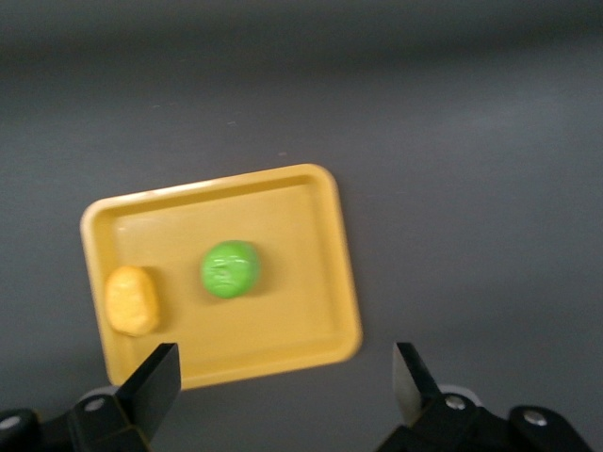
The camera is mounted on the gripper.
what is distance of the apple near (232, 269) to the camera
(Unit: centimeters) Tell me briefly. The camera is separated from the apple near (232, 269) by 43.5 centimeters.
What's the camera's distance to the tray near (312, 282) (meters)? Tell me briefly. Along the camera's viewing axis, the tray near (312, 282) is 0.503 meters out.
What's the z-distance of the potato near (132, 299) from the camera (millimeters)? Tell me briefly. The z-distance from the camera to the potato near (132, 299) is 453 millimeters.
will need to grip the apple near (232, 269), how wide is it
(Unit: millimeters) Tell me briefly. The span of the apple near (232, 269) from edge to edge is 71 millimeters.
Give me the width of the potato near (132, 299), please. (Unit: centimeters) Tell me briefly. For the potato near (132, 299), the width is 6.7 centimeters.
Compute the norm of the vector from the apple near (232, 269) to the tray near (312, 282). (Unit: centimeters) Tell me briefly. From the apple near (232, 269) to the tray near (312, 282) it is 12.1 centimeters.
